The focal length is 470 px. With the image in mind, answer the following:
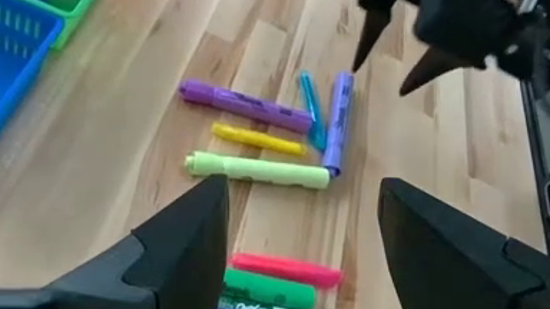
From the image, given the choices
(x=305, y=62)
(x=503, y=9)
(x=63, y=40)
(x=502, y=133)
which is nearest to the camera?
(x=503, y=9)

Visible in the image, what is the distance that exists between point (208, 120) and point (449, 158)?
0.863ft

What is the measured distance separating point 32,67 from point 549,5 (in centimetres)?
32.2

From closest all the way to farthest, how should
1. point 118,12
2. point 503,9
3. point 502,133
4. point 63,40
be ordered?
point 503,9 → point 63,40 → point 118,12 → point 502,133

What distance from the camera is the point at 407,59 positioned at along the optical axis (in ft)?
1.818

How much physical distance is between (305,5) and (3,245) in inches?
15.23

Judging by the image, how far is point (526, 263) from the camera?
68 mm

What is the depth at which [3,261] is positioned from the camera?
0.288 metres

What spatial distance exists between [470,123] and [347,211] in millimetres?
226

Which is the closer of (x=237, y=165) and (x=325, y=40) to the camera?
(x=237, y=165)

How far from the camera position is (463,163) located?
0.500 m

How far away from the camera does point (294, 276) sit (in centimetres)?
35.6

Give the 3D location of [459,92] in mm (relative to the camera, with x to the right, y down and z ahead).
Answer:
(224, -76, 561)

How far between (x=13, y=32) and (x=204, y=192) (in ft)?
1.018

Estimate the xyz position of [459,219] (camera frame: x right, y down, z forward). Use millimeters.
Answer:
(33, 12, 84)

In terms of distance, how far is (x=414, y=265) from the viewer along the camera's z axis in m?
0.090

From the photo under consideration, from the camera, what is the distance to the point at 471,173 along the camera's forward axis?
0.498m

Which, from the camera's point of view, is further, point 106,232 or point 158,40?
point 158,40

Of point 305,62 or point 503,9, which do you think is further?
point 305,62

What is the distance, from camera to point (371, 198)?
0.427 m

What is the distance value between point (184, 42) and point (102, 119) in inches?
4.54

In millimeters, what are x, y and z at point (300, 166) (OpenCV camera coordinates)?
(21, 10, 392)

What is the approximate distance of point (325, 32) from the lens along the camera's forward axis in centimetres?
51.6
